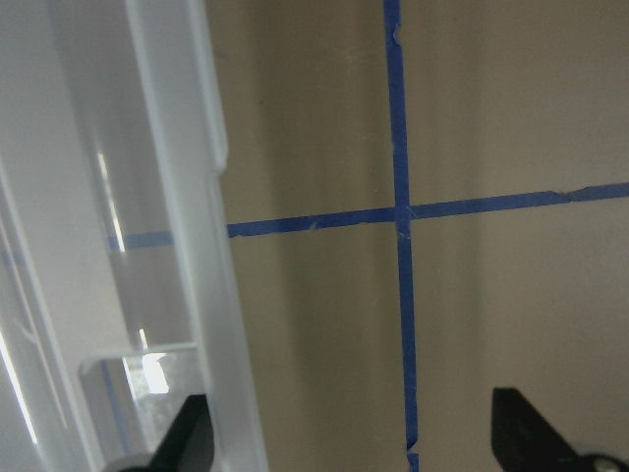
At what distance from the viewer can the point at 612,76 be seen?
0.290 m

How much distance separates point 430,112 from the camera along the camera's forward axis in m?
0.295

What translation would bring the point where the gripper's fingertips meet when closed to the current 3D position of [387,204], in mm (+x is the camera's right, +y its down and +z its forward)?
(37, -80, 153)

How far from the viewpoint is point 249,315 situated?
1.102 ft

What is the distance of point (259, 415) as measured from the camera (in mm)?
362

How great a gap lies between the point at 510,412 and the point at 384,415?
0.821 ft

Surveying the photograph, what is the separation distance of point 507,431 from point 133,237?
26.4 cm

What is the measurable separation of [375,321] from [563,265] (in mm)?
140

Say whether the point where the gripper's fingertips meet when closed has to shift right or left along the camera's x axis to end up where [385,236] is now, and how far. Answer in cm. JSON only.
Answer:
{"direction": "right", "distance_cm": 3.7}

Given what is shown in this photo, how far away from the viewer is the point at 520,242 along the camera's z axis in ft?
1.058

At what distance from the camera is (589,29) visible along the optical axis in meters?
0.282

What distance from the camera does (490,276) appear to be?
0.330 meters

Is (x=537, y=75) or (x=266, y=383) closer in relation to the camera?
(x=537, y=75)

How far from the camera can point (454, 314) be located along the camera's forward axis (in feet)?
1.109

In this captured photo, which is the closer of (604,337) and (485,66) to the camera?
(485,66)

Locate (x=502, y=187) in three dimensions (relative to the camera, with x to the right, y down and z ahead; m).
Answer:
(0.126, -0.033, 0.311)

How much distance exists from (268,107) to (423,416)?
26.4 cm

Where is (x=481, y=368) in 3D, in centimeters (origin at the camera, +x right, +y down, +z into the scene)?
(12.7, 10.2, 35.2)

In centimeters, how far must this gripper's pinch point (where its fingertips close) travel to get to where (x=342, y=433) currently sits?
23.2

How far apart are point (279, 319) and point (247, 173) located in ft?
0.360

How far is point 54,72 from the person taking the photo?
282mm

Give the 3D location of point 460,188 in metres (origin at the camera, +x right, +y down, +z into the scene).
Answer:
(0.098, -0.032, 0.310)

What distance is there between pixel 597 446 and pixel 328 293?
26.5 cm

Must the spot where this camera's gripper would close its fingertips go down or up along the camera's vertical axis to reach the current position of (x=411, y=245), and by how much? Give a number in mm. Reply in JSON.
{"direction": "up", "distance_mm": 51}
